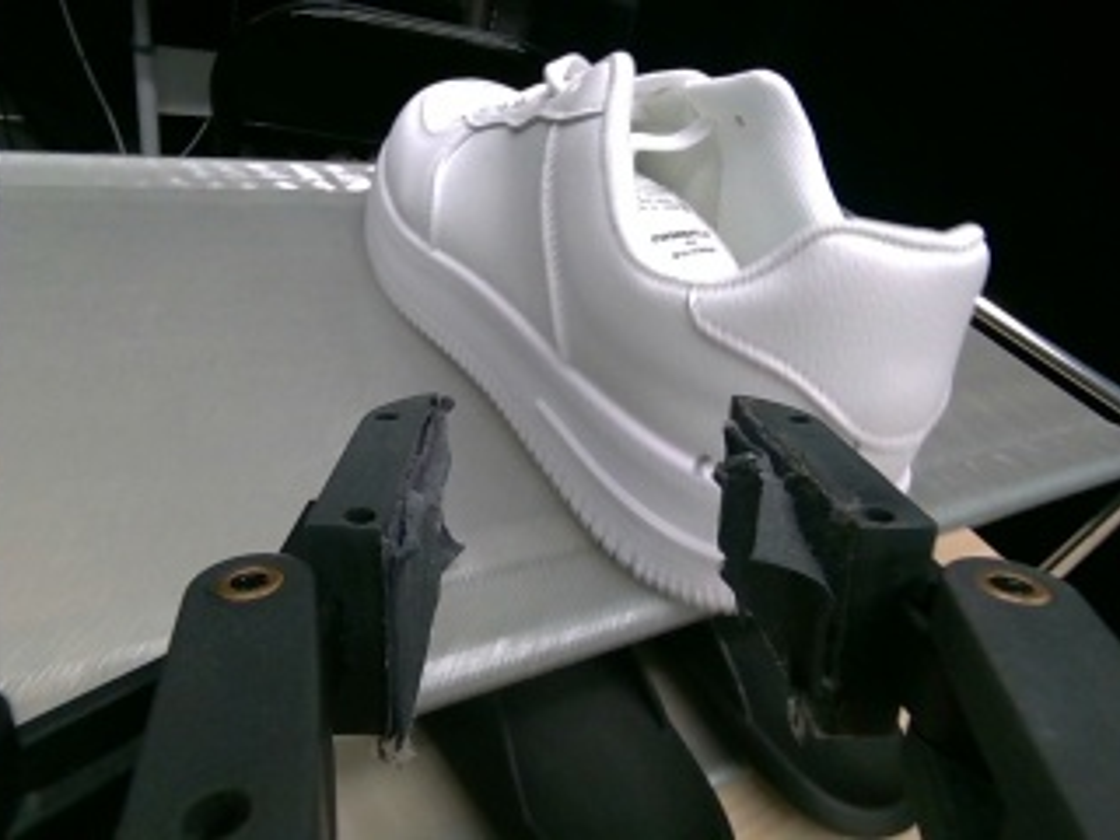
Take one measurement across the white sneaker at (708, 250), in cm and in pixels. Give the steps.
Physical span ≈ 12.3 cm
Endpoints: (512, 419), (818, 157)
Span in pixels = √((818 − 512)² + (419 − 157)²) = 403 px
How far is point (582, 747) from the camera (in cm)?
32.2
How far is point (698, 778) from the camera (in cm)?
32.2
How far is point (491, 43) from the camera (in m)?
0.853
